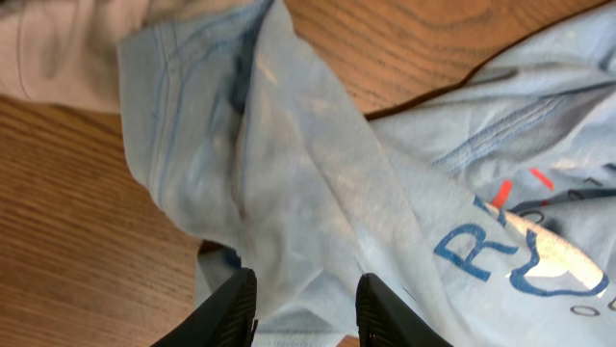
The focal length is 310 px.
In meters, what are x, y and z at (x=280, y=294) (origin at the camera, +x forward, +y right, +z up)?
(0.154, -0.014, -0.059)

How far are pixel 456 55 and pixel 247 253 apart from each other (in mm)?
155

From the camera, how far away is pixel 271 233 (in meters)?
0.146

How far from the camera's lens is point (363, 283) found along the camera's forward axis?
88mm

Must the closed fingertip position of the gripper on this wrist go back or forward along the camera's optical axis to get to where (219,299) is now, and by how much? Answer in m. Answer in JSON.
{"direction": "back", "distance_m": 0.024}

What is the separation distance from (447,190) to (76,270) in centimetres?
19.0

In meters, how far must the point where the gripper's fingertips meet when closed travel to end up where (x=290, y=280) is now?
0.060

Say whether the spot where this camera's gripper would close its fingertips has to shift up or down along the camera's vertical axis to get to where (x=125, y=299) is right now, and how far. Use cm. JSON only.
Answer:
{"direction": "down", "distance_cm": 3.3}

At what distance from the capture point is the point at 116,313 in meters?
0.166

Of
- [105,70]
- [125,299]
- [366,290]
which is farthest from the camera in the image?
[125,299]

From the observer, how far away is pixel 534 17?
177 millimetres

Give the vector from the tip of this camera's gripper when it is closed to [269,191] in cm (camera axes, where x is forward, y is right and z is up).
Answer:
(4.6, -1.7, 2.6)

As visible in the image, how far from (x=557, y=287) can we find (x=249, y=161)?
0.185 m

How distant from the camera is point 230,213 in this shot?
0.484 ft

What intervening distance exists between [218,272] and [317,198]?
6.9 cm

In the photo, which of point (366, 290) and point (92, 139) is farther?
point (92, 139)

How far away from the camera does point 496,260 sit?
159mm

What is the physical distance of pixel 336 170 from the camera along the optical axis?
0.143 meters

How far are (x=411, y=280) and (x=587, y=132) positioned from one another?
0.123 m

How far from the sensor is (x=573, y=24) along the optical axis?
170 millimetres

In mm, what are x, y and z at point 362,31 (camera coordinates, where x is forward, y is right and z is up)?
(162, 28, 74)

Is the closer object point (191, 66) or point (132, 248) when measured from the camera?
point (191, 66)

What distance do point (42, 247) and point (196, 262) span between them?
0.242 feet

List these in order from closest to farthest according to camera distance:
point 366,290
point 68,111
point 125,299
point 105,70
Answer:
point 366,290 → point 105,70 → point 68,111 → point 125,299

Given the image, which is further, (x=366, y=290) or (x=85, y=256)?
(x=85, y=256)

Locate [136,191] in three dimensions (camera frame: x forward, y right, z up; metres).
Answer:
(0.156, -0.087, -0.008)

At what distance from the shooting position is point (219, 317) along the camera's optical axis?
0.063 m
